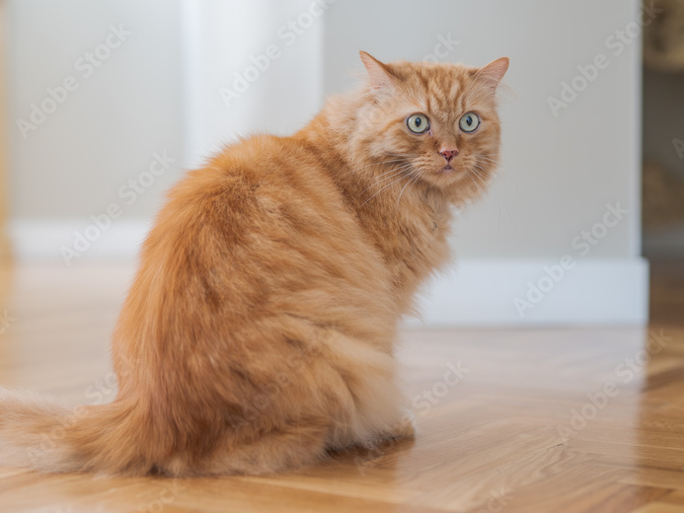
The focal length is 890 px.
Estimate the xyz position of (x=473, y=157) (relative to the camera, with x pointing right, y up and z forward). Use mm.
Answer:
(186, 141, 1269)

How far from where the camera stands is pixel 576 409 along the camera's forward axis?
56.2 inches

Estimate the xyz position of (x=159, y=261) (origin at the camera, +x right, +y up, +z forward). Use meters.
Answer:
(-0.22, -0.01, 1.08)

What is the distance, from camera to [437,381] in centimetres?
166

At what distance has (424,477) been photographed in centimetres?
108

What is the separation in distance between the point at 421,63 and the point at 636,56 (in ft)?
3.96

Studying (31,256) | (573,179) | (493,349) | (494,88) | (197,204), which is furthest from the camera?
(31,256)

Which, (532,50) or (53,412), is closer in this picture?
(53,412)

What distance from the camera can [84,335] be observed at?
2155 mm

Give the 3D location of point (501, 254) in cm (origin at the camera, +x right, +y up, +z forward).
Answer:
(41, 1, 232)

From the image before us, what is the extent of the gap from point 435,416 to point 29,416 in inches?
23.9

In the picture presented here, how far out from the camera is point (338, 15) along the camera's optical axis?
7.21 ft

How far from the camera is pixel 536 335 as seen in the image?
214cm

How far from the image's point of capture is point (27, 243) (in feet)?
13.9

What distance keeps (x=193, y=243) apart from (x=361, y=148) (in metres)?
0.31

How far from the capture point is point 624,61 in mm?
2322

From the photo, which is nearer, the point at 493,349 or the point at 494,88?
the point at 494,88

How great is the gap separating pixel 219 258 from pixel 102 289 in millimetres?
2145

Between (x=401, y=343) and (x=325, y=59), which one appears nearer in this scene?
(x=401, y=343)

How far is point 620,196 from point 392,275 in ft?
4.23

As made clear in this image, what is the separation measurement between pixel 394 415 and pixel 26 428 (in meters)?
0.46

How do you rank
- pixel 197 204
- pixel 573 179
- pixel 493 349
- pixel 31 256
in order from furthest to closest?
pixel 31 256 → pixel 573 179 → pixel 493 349 → pixel 197 204

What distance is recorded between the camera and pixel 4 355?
1868 mm
